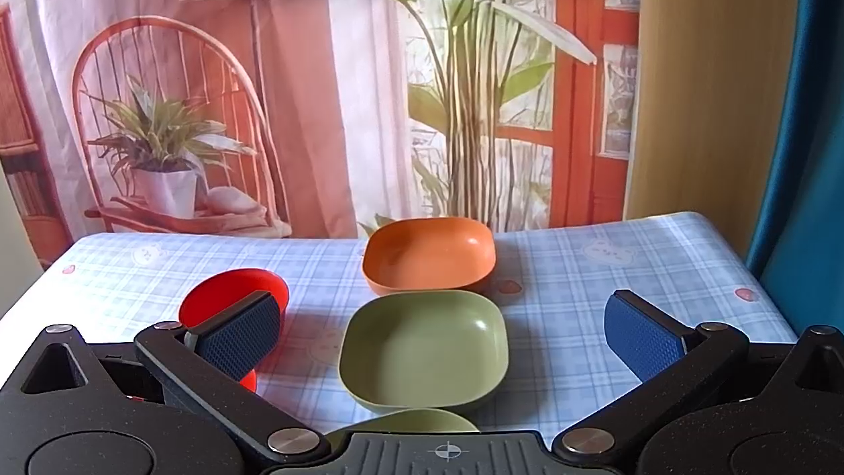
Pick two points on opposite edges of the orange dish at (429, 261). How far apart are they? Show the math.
Physical size ≈ 15.2 cm
Edges: (363, 258), (495, 249)
Apparent size = √((495 - 363)² + (258 - 249)²) = 132 px
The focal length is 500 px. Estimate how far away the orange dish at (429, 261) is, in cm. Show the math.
Depth = focal length · physical size / apparent size = 500 · 15.2 / 132 = 57.6 cm
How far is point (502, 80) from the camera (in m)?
0.63
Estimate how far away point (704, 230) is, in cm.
60.6
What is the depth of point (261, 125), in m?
0.70
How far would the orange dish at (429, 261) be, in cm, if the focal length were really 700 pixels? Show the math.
Depth = focal length · physical size / apparent size = 700 · 15.2 / 132 = 80.6 cm
